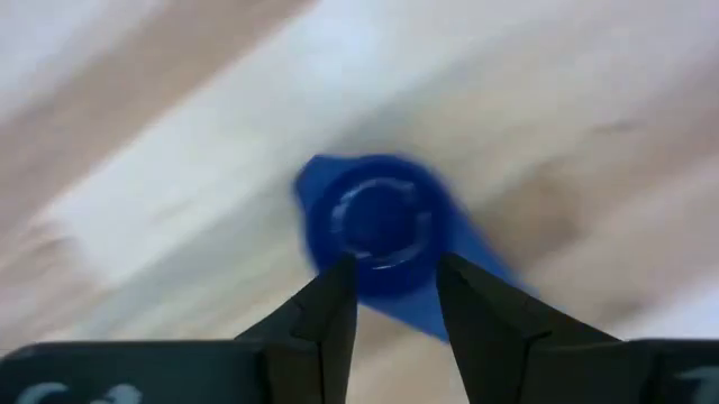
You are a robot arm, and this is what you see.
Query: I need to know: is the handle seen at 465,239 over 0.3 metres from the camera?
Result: no
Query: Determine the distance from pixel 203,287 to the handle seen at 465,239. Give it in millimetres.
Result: About 111 millimetres apart.
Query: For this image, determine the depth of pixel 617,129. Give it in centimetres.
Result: I'd estimate 13.2 centimetres.
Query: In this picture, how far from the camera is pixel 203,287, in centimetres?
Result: 15.4 centimetres, roughly.
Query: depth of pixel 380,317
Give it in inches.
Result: Maybe 6.0 inches.
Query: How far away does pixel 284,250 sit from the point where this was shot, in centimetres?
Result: I'd estimate 14.9 centimetres.
